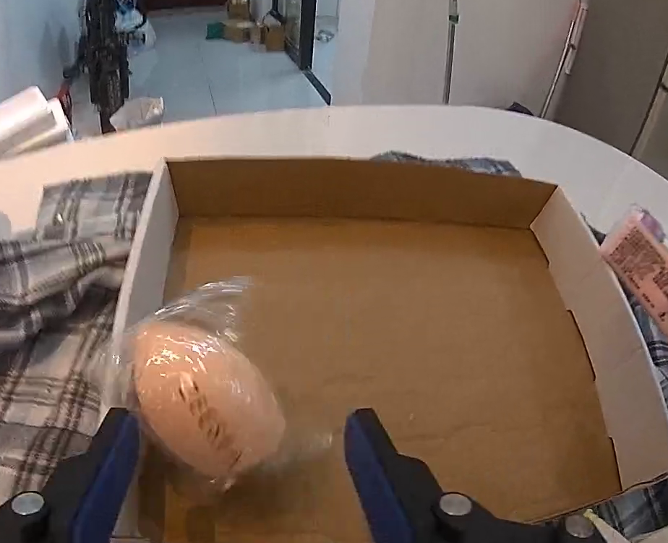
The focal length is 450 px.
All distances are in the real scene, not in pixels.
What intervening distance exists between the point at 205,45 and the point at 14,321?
2.939 m

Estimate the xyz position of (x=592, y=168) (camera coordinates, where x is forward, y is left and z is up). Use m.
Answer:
(0.418, -0.287, 0.113)

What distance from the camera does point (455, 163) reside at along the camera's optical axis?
1.146 feet

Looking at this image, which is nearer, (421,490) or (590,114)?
(421,490)

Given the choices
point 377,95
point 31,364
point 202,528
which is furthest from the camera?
point 377,95

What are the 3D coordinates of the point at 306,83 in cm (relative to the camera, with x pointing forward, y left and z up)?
(225.6, 11.4, 101.5)

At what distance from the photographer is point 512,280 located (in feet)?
0.818

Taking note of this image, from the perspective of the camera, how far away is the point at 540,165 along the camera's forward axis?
1.279ft

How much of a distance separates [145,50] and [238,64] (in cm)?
69.6

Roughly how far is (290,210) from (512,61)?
164.1 centimetres

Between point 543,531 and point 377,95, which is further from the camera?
point 377,95

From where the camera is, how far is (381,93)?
1.465 m

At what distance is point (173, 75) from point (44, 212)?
2.343 m

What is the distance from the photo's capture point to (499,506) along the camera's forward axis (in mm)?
162

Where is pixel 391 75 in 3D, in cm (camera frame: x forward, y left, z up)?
(141.8, -22.0, 66.6)

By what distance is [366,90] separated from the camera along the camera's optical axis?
4.760ft

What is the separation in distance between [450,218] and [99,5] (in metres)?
2.224

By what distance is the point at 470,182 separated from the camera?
9.87 inches

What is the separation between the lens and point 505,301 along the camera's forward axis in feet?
0.779

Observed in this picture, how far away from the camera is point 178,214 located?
0.235 m

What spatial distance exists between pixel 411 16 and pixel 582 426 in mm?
1413

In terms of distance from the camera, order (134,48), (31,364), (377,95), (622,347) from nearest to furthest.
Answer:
1. (31,364)
2. (622,347)
3. (377,95)
4. (134,48)

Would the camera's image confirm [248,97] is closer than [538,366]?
No
